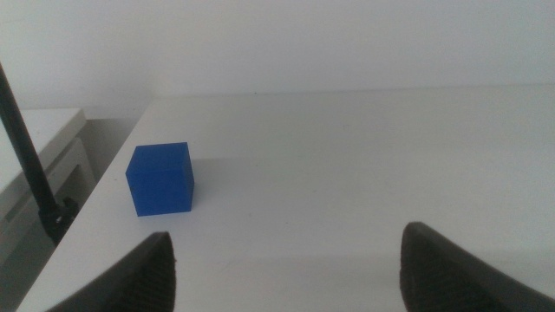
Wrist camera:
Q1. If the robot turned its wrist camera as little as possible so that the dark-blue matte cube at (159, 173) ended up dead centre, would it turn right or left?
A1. Left.

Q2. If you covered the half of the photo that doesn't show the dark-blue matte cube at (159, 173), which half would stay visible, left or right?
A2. Left.

